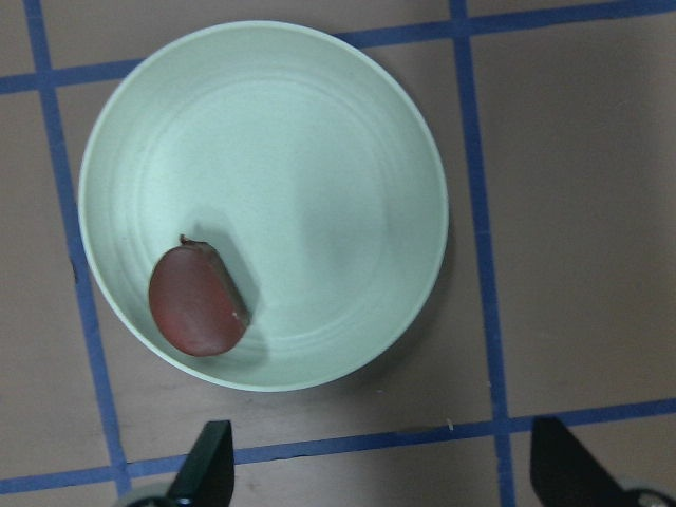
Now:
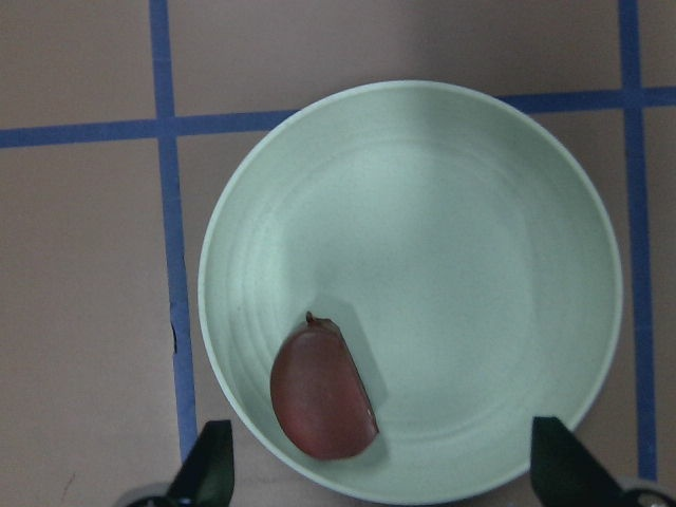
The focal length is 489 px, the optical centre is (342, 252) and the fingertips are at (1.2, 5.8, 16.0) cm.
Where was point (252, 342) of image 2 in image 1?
[140, 267]
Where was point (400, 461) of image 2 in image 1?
[278, 359]
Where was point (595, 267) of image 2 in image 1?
[426, 179]
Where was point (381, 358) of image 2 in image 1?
[257, 274]
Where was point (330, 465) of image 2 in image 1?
[212, 364]
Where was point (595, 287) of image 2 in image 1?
[428, 197]
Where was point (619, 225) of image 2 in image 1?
[456, 143]
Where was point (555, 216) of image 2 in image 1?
[393, 137]
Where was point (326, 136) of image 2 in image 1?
[186, 77]
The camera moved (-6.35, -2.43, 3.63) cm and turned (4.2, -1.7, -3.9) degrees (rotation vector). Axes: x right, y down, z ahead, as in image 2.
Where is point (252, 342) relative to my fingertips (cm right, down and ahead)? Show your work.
Same point in image 1: (140, 267)
Lens distortion: small
Corrected for the turn = (140, 267) rotated by (-4.2, 1.7, 3.9) degrees = (154, 289)
Parallax in x = 154 - 252 = -98 px
Pixels from centre = 154 - 342 = -188 px
Depth = (focal length * move right - pixels from centre * move ahead) / parallax = (489 * (-6.35) - (-188) * 3.63) / (-98) = (-3105.15 - (-682.44)) / (-98) = -2422.71 / (-98) = 24.7 cm
Right of the camera = (x - centre x) * depth / focal length = (252 - 342) * 24.7 / 489 = -4.5 cm
Down from the camera = (y - centre y) * depth / focal length = (342 - 252) * 24.7 / 489 = 4.5 cm
Offset = (right, down, depth) - fingertips = (-4.5, 4.5, 24.7) - (1.2, 5.8, 16.0) = (-5.7, -1.3, 8.7) cm
Is that point where the fingertips would close? no
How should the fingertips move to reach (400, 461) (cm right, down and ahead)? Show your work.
Same point in image 1: (278, 359)
Lens distortion: small
Corrected for the turn = (278, 359) rotated by (-4.2, 1.7, 3.9) degrees = (283, 393)
Parallax in x = 283 - 400 = -117 px
Pixels from centre = 283 - 342 = -59 px
Depth = (focal length * move right - pixels from centre * move ahead) / parallax = (489 * (-6.35) - (-59) * 3.63) / (-117) = (-3105.15 - (-214.17)) / (-117) = -2890.98 / (-117) = 24.7 cm
Right of the camera = (x - centre x) * depth / focal length = (400 - 342) * 24.7 / 489 = 2.9 cm
Down from the camera = (y - centre y) * depth / focal length = (461 - 252) * 24.7 / 489 = 10.6 cm
Offset = (right, down, depth) - fingertips = (2.9, 10.6, 24.7) - (1.2, 5.8, 16.0) = (1.7, 4.8, 8.7) cm
Is that point where the fingertips would close? no
